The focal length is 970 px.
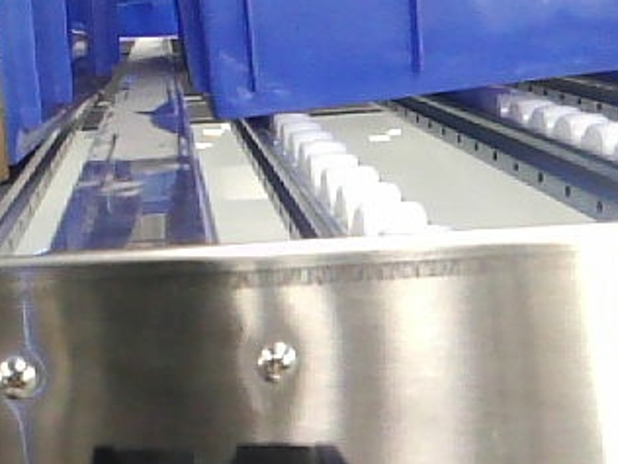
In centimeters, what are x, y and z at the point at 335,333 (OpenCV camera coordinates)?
(0.6, 2.2, 21.2)

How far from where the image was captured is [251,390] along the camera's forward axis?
21.0 cm

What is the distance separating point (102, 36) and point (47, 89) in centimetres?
38.4

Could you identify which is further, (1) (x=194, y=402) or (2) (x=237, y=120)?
(2) (x=237, y=120)

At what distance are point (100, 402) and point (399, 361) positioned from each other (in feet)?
0.216

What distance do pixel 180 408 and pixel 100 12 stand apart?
724 millimetres

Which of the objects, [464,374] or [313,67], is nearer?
[464,374]

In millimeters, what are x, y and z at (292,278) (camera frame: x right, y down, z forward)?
(-4, 10, 209)

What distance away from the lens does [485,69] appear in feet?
1.988

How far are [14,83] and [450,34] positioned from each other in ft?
0.901

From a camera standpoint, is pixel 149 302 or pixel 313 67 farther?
pixel 313 67

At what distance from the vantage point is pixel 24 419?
20.3 centimetres

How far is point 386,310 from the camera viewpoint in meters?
0.213

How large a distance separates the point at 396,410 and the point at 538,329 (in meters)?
0.035

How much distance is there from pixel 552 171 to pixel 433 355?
0.319 metres

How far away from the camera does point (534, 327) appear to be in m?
0.218

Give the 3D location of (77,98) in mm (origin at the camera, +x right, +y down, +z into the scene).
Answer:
(-153, -89, 632)

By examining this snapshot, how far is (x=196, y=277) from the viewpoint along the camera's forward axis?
206 mm

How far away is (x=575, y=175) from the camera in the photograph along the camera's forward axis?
0.488 metres

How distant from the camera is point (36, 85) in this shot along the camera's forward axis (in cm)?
47.4

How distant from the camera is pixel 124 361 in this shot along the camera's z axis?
0.674 ft
